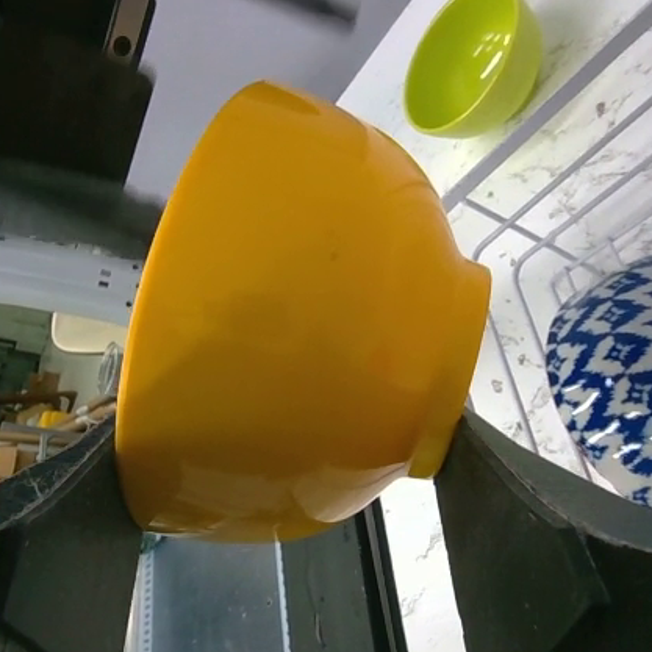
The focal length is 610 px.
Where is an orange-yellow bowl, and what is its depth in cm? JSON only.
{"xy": [310, 316], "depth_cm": 10.4}
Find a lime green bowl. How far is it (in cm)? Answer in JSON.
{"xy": [477, 60], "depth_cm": 46.9}
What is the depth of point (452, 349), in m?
0.12
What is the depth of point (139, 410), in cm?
10.2
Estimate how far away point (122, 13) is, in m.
0.19
